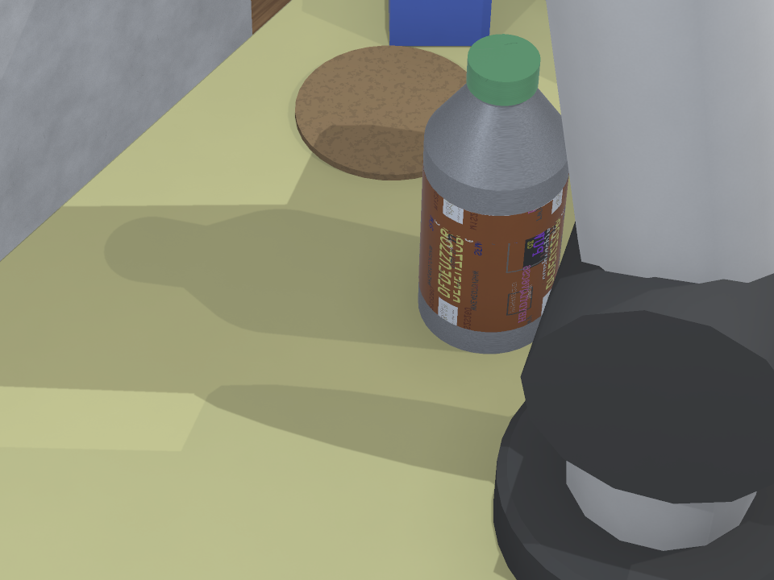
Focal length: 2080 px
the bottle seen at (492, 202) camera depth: 87 centimetres
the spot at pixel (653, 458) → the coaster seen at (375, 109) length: 34 centimetres
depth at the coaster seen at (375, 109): 105 centimetres
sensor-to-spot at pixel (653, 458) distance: 76 centimetres
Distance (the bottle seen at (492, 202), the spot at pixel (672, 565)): 17 centimetres
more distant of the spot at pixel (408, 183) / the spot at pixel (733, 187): The spot at pixel (408, 183)
